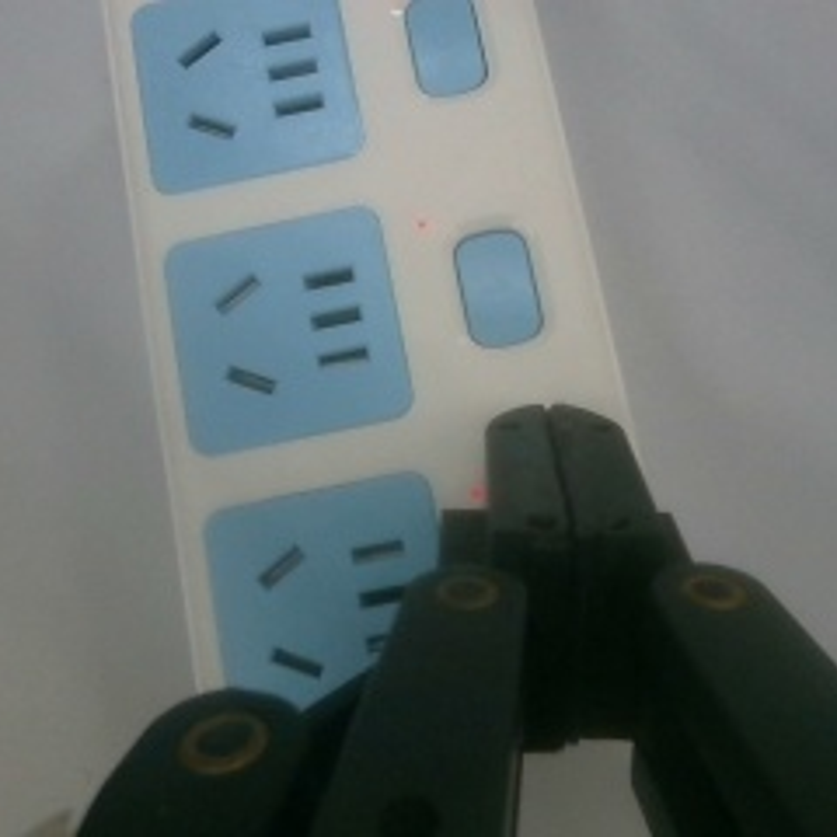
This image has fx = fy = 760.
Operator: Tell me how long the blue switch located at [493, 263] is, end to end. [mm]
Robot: 18 millimetres.
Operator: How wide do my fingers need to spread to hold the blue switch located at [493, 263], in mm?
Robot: 11 millimetres.
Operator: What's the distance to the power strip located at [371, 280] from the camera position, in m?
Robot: 0.116 metres.
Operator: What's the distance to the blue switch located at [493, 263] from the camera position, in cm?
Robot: 11.6 centimetres.
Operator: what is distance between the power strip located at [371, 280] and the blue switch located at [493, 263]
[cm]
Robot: 1.9 centimetres.
